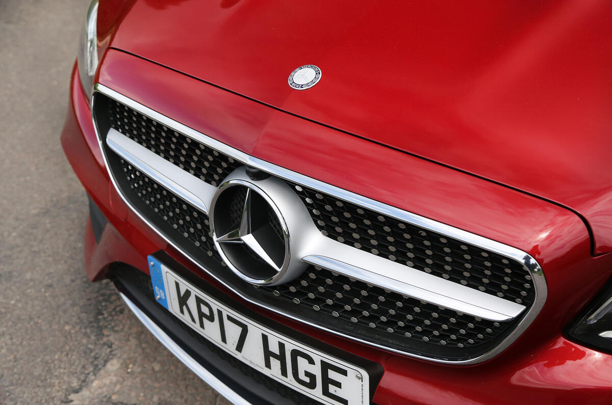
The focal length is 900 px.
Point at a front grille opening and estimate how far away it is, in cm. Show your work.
Pixel: (321, 283)
Edge pixels: (106, 155), (510, 332)
Apparent span = sqrt((510 - 106)^2 + (332 - 155)^2) = 441 px
Actual span ≈ 78.9 cm
Depth = focal length * actual span / apparent span = 900 * 78.9 / 441 = 161.0 cm
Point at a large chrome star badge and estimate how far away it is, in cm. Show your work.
Pixel: (250, 233)
Edge pixels: (247, 188), (276, 271)
Apparent span = sqrt((276 - 247)^2 + (271 - 188)^2) = 88 px
Actual span ≈ 16.1 cm
Depth = focal length * actual span / apparent span = 900 * 16.1 / 88 = 164.7 cm
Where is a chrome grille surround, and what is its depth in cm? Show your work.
Pixel: (361, 204)
Edge pixels: (95, 121), (536, 314)
Apparent span = sqrt((536 - 95)^2 + (314 - 121)^2) = 481 px
Actual span ≈ 80.0 cm
Depth = focal length * actual span / apparent span = 900 * 80.0 / 481 = 149.7 cm
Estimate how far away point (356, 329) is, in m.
1.635
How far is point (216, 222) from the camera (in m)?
1.713
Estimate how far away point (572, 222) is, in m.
1.433
